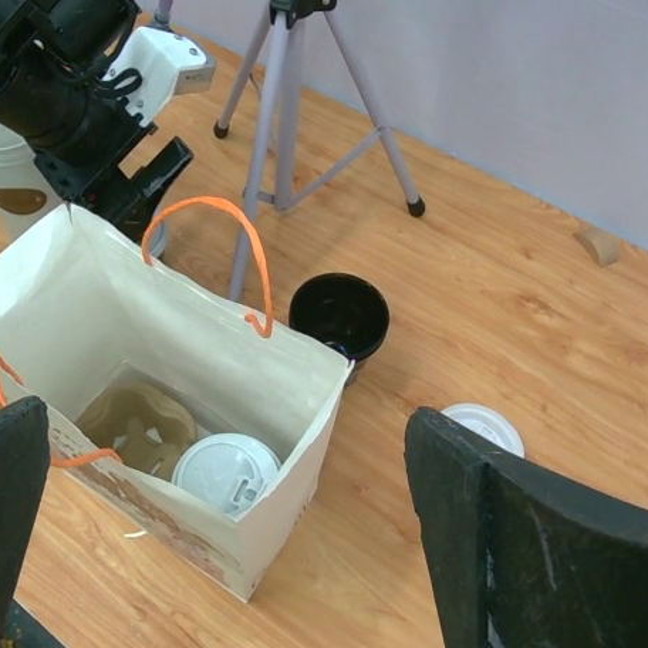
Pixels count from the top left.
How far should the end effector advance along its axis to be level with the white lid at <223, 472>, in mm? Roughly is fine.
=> 138 millimetres
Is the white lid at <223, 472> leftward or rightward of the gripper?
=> left
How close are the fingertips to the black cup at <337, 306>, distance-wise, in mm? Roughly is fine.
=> 445 millimetres
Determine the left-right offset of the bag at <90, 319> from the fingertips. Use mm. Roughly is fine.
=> left: 117 millimetres
